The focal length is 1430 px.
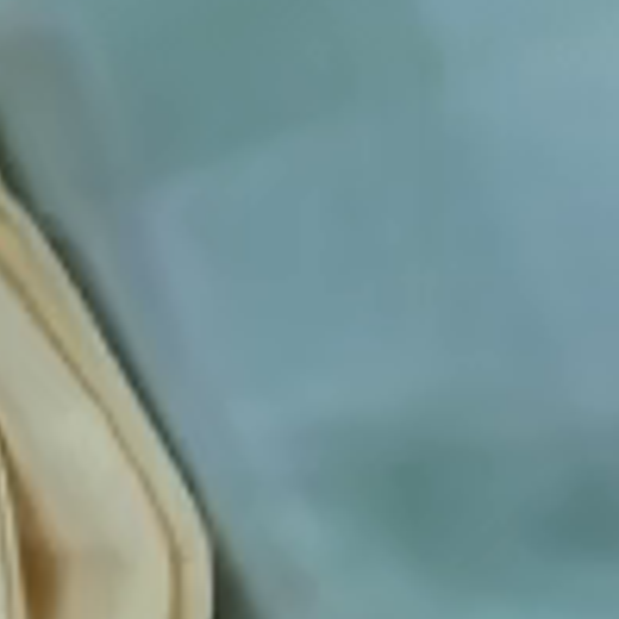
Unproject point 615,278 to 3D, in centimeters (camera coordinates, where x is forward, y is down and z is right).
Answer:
(16.1, -0.3, 3.3)

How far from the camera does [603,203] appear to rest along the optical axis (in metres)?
0.158

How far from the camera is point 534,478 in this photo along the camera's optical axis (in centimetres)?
17.8

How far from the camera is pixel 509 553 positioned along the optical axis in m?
0.185

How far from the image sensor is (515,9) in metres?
0.154

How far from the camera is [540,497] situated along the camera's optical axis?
178 millimetres

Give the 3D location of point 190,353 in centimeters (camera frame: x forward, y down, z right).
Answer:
(19.7, 0.6, -1.6)

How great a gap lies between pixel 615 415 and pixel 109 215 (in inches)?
2.79

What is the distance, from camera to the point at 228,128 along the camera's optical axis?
17.8 cm

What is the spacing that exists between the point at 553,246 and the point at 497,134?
0.046ft

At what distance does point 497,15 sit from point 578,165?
0.059 feet

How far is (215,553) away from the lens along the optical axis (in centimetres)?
21.2

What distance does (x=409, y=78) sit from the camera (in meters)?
0.163

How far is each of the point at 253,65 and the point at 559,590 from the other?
0.248 ft

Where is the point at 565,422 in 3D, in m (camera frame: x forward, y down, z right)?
(0.172, 0.013, 0.030)

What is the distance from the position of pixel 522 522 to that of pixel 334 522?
0.028 metres

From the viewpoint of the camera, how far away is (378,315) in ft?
0.587

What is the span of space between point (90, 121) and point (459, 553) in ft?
0.243
